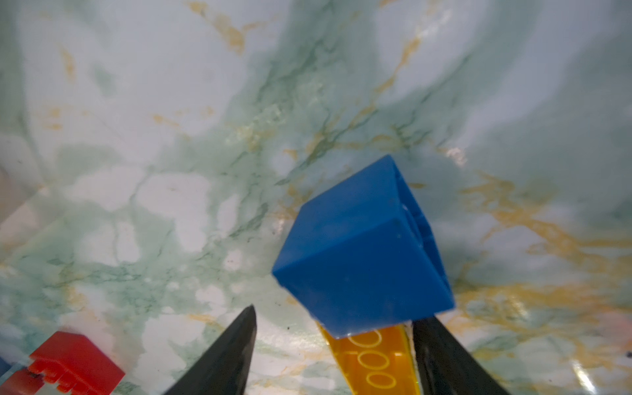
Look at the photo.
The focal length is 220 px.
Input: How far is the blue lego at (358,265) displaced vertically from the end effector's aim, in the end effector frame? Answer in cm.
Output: up by 5 cm
